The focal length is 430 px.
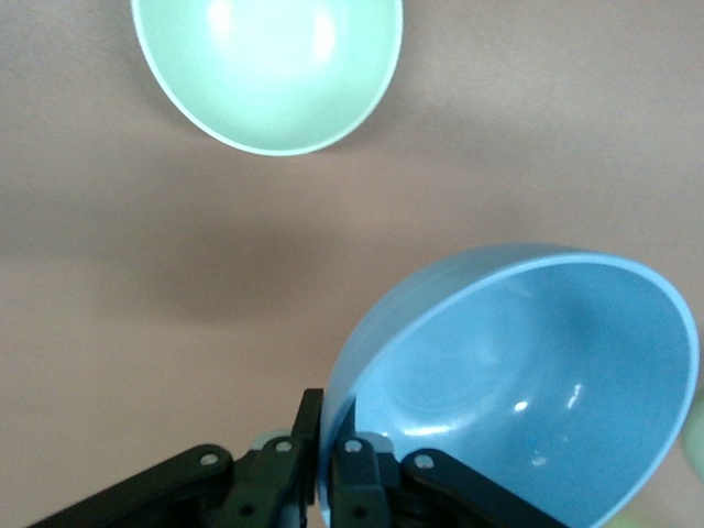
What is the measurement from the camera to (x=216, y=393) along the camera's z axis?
37.1cm

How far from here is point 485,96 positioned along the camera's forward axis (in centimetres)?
30.9

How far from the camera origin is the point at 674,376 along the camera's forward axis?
6.18 inches

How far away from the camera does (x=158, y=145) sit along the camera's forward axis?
0.281m

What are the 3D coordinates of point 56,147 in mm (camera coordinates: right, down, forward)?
(-191, -77, 269)

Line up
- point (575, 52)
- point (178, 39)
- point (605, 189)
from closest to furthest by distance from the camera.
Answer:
point (178, 39)
point (575, 52)
point (605, 189)

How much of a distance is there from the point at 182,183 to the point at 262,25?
0.115 m

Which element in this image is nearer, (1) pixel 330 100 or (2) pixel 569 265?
(2) pixel 569 265

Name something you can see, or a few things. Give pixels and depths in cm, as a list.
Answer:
- bowl (528,386): 20.1 cm

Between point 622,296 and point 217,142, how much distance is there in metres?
0.251

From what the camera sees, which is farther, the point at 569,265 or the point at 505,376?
the point at 505,376

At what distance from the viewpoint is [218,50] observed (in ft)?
0.830

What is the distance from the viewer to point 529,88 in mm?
313

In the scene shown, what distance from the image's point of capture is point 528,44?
11.79 inches

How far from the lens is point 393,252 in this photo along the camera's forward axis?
13.68 inches

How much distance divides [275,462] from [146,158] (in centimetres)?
24.2

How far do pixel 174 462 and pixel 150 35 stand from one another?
0.674ft

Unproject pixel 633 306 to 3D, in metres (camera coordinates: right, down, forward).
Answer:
(0.104, 0.014, 0.158)
